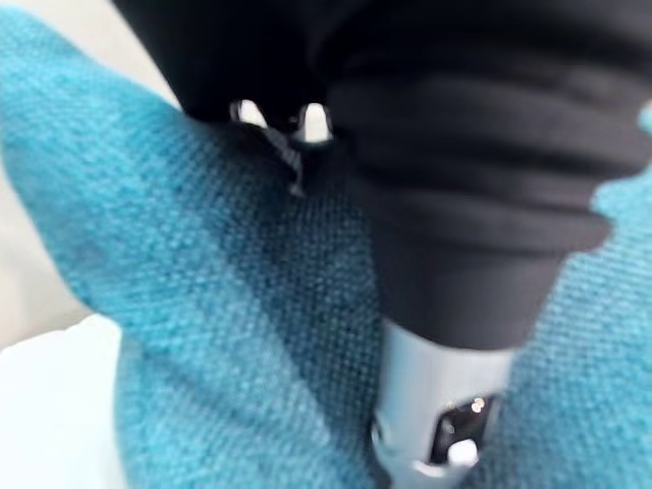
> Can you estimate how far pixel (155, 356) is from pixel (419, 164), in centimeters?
8.1 centimeters or so.
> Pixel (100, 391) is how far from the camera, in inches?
Roughly 5.4 inches from the viewpoint.
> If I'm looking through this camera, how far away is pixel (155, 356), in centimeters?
It's roughly 8.2 centimeters from the lens.
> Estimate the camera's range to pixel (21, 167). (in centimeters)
Approximately 8.2 centimeters.
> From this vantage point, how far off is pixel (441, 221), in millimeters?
The depth is 52 millimeters.
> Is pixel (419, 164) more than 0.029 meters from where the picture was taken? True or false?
True.
